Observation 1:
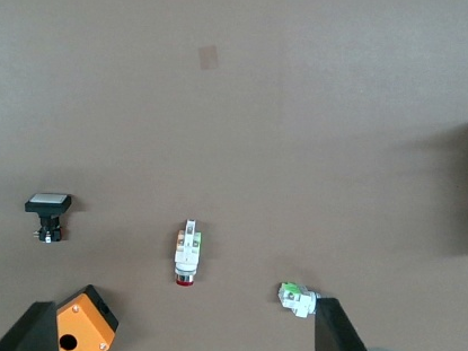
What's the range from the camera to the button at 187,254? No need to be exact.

around 56 cm

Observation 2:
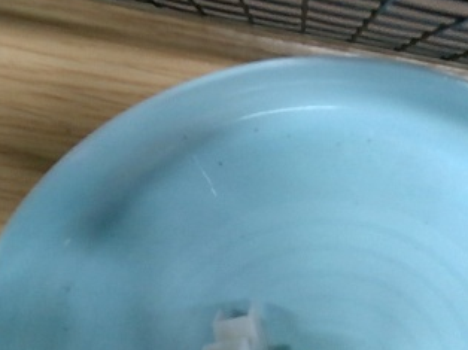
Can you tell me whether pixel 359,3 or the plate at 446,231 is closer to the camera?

pixel 359,3

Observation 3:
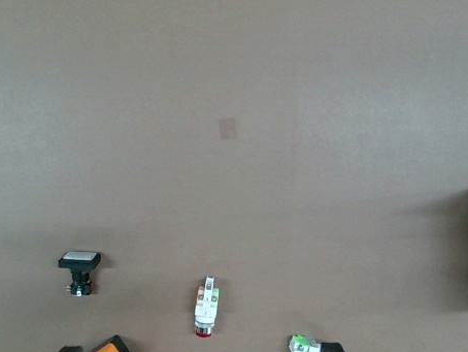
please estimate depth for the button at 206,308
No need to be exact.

around 54 cm

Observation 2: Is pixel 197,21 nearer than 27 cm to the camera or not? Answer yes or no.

yes

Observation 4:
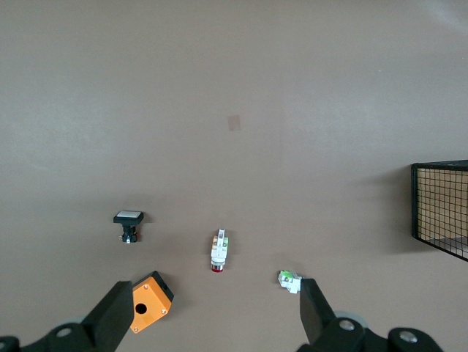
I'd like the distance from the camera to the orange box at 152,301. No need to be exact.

around 53 cm

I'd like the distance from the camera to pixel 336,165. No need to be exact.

around 58 cm

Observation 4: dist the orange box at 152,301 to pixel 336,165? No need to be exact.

around 45 cm

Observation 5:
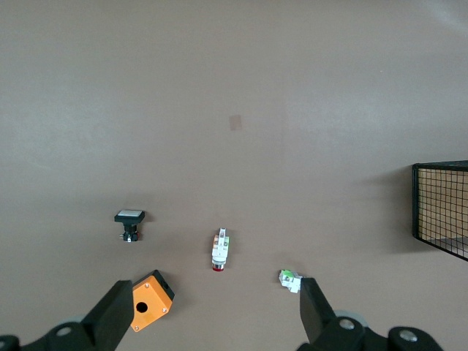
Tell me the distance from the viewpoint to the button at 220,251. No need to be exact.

around 55 cm

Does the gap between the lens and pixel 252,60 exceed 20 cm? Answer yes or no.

yes

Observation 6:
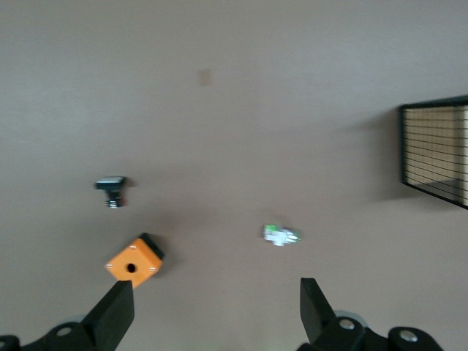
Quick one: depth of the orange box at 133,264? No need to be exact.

around 56 cm

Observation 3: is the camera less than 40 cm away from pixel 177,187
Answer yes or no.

no

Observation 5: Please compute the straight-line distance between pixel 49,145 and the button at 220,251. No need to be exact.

around 40 cm

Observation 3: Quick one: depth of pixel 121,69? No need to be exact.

around 57 cm

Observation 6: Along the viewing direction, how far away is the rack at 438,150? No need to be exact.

around 50 cm

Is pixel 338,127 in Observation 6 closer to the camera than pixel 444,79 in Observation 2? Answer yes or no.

no

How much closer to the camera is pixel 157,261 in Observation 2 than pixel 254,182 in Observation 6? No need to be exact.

42 cm

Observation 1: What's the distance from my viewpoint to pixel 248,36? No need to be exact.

around 56 cm

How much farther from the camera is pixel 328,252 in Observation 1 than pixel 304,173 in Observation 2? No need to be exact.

46 cm

